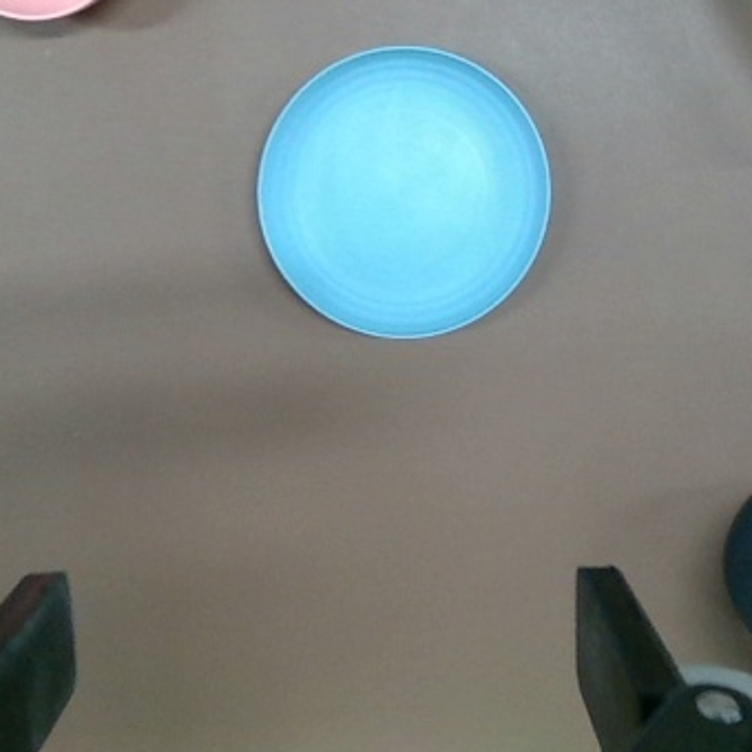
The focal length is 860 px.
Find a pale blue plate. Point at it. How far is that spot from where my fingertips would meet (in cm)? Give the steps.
Where the fingertips would meet: pixel (327, 580), depth ≈ 16.4 cm
Pale blue plate: pixel (405, 171), depth ≈ 60.2 cm
Forward = object depth - fingertip depth = 60.2 - 16.4 = 43.8 cm
Right of the fingertips ≈ 2.6 cm
Down from the fingertips ≈ -12.8 cm
Total distance = √(forward² + right² + down²) = √(43.8² + 2.6² + (-12.8)²) = 45.7 cm
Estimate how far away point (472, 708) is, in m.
0.663
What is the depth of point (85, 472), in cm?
63.7
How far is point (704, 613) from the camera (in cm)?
65.1
